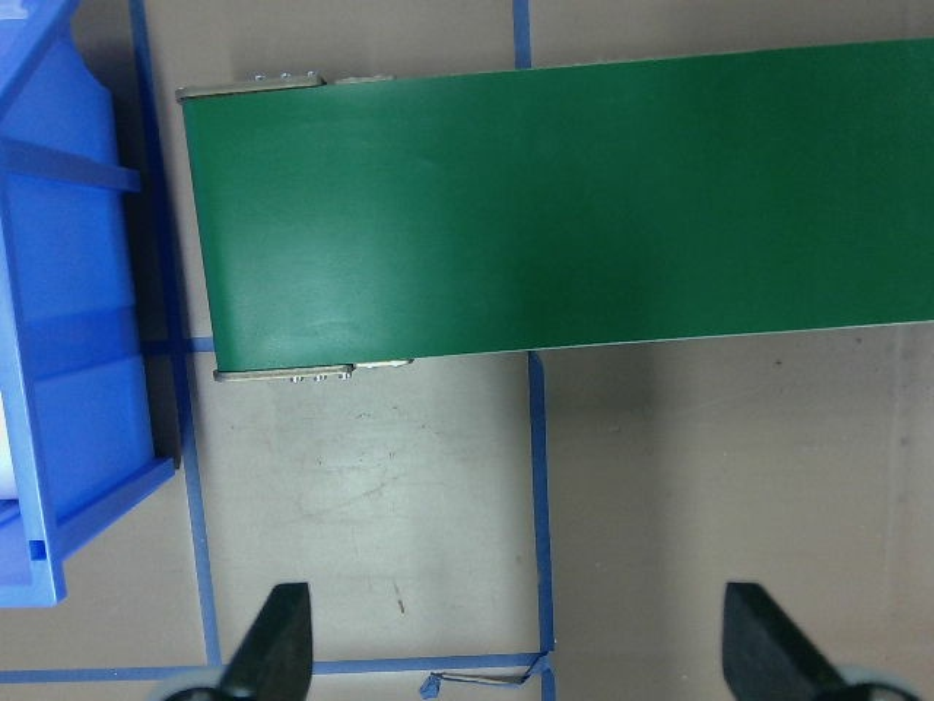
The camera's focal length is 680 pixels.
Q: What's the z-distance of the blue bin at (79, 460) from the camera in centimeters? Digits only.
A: 37.5
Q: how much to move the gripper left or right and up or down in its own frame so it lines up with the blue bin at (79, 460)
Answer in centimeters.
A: left by 23.1 and down by 2.6
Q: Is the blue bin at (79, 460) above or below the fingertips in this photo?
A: above
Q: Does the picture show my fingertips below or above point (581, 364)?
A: below
